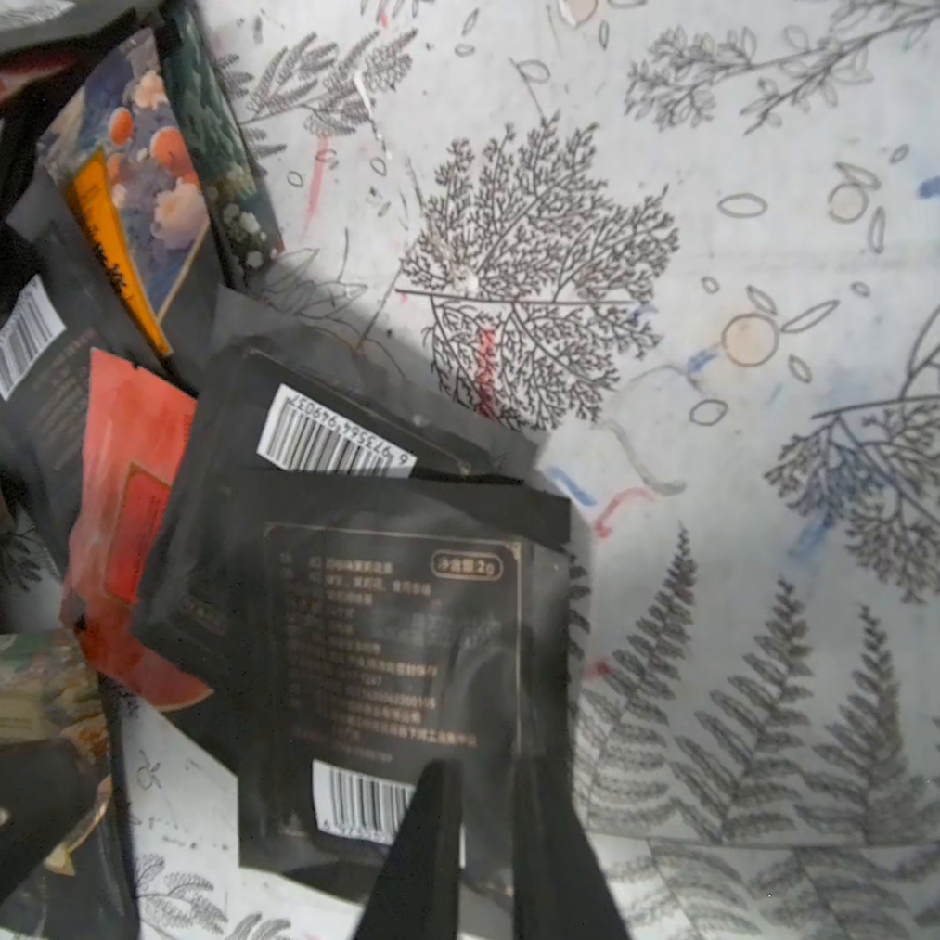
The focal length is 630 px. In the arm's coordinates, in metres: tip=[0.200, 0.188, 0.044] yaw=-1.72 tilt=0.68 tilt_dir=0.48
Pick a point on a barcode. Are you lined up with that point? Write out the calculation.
Barcode: at (33, 327)
Going straight down, the gripper lands at: (553, 727)
Error right in the picture ≈ -0.137 m
Error up in the picture ≈ 0.082 m
Picture right, in the arm's axes = (cos(yaw), sin(yaw)) = (cos(-1.72), sin(-1.72)) = (-0.149, -0.989)
Picture up, in the arm's axes = (-sin(yaw), cos(yaw)) = (0.989, -0.149)
Move = error right × picture right + error up × picture up = -0.137 × (-0.149, -0.989) + 0.082 × (0.989, -0.149) = (0.102, 0.123) m
Target = tip + move = (0.200, 0.188) + (0.102, 0.123) = (0.302, 0.311) m
Length of the move = √(0.102² + 0.123²) = 0.160 m
Lined up (within 0.02 m)? 0.160 ≥ 0.02, so no
